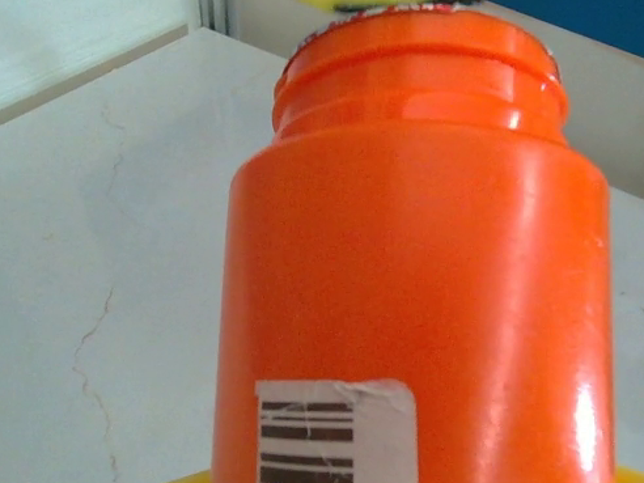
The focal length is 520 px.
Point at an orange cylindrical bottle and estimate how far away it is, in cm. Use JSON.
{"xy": [416, 241], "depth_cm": 5.4}
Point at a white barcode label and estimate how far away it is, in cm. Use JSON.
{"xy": [338, 456], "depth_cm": 5.3}
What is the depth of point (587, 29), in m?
0.569
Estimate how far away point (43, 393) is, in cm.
31.7
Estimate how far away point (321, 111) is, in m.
0.063
